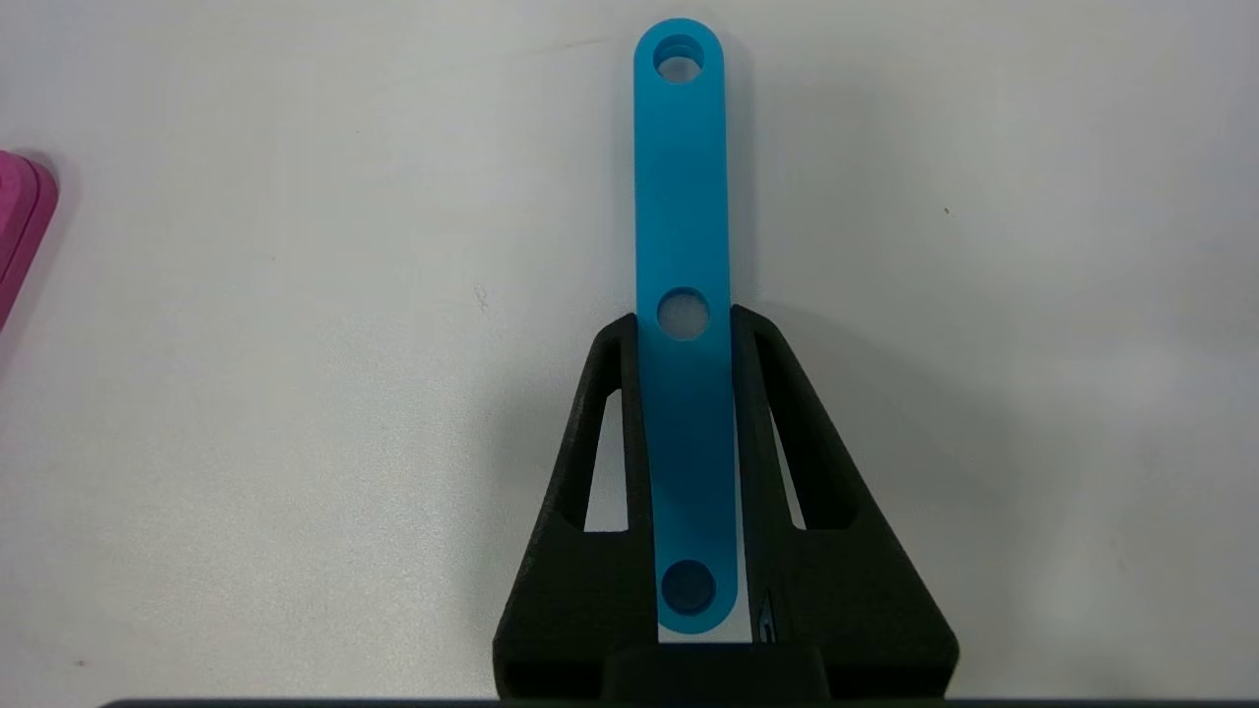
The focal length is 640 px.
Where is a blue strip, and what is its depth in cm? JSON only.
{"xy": [680, 109], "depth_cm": 12.4}
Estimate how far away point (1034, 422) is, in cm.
12.4
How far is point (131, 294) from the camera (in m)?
0.136
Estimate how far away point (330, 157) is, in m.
0.136
